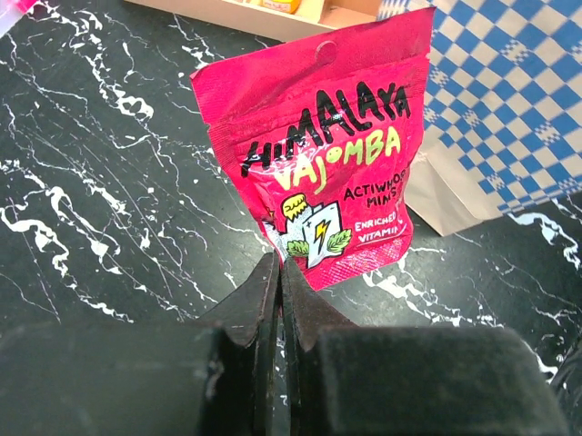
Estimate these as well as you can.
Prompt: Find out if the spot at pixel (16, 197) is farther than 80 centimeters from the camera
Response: No.

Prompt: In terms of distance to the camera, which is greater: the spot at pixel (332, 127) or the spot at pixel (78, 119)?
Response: The spot at pixel (78, 119).

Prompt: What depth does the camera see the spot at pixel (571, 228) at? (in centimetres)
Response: 37.7 centimeters.

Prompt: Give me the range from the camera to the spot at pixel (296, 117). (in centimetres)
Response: 12.2 centimeters.

